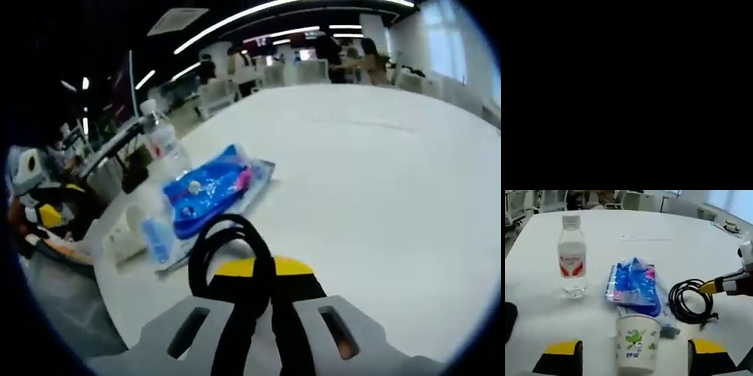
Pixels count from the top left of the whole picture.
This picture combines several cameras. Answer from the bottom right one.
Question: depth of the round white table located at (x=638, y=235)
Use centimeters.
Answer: Around 65.9 cm.

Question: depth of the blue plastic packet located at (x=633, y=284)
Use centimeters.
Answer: Around 29.5 cm.

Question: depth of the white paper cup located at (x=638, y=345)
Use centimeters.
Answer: Around 18.6 cm.

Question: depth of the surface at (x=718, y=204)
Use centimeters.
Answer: Around 219.5 cm.

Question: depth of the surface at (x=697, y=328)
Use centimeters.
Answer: Around 28.2 cm.

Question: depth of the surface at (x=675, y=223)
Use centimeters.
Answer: Around 99.5 cm.

